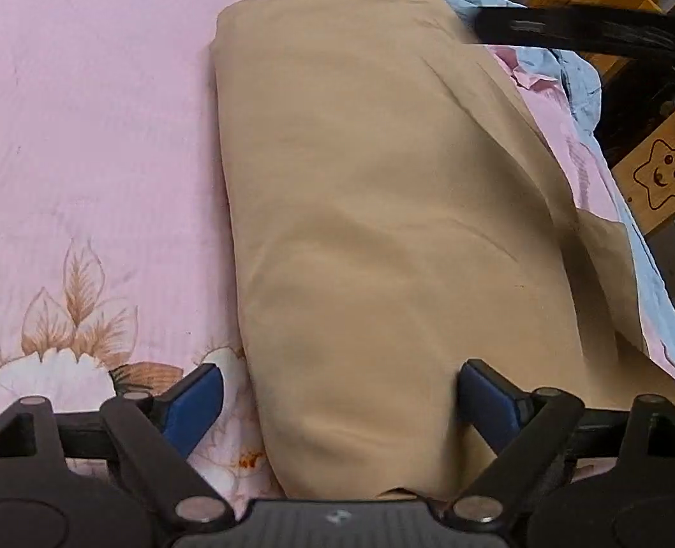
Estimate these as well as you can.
Distance of pixel <237, 395> from the lens?
Answer: 7.2 inches
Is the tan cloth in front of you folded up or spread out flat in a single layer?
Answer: The tan cloth is folded up.
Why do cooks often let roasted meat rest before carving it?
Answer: To keep it juicy
Determine the distance from the pink quilt near <16, 103> to pixel <638, 157>.
Answer: 28.0 inches
Of the pink quilt near <16, 103> and pixel <311, 242>, which sits deeper in the scene?
Answer: the pink quilt near <16, 103>
Which is farther from the spot the photo was taken from, pixel <496, 249> or pixel <22, 351>?
Answer: pixel <496, 249>
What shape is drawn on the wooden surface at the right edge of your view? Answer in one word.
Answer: Star
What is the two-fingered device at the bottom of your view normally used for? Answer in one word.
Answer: Gripping
